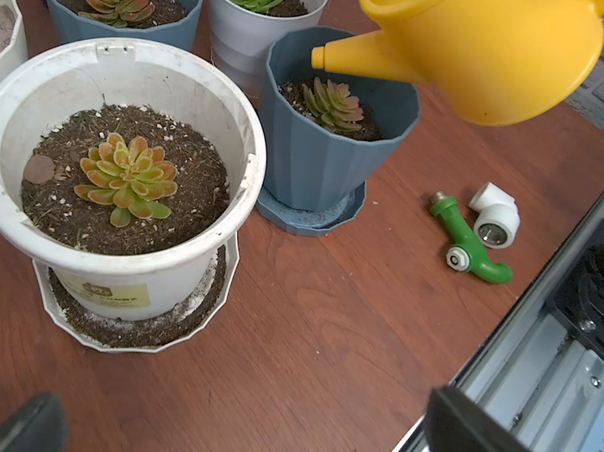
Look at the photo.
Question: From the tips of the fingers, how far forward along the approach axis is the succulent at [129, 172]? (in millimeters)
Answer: 158 mm

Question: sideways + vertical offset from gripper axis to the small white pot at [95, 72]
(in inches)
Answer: 4.3 in left and 1.2 in up

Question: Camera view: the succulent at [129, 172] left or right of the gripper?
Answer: left

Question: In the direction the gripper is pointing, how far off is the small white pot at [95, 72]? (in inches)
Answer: 8.4 in

